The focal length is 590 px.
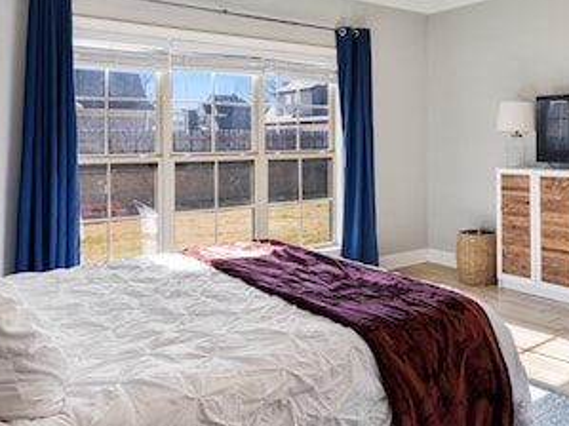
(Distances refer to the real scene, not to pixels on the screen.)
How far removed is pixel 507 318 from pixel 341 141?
2.19 meters

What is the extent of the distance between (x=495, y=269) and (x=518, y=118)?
4.54ft

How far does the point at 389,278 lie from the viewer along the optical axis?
275cm

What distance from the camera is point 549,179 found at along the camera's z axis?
4.38 meters

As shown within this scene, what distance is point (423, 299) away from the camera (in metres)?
2.40

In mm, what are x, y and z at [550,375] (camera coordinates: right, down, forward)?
(1516, 930, 3239)

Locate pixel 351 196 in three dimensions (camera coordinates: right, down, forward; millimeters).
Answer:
(621, -152, 5356)

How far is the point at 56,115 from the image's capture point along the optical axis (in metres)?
4.03

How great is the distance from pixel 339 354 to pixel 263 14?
3.55 m

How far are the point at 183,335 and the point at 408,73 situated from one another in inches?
167

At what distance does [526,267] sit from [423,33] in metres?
2.62

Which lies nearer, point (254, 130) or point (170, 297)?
point (170, 297)

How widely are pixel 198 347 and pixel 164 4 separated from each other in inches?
124

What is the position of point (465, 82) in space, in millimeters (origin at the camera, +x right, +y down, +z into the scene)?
(1757, -1266, 5424)

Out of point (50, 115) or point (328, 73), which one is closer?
point (50, 115)

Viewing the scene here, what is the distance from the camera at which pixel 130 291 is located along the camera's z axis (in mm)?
2805

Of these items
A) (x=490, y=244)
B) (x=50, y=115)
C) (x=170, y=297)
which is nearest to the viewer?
(x=170, y=297)

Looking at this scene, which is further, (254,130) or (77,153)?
(254,130)

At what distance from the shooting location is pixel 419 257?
19.8 feet

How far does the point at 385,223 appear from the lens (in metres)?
5.74

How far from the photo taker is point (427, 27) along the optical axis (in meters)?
5.77

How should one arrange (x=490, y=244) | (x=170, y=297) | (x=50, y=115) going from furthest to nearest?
(x=490, y=244)
(x=50, y=115)
(x=170, y=297)

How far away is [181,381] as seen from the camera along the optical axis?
1816 mm
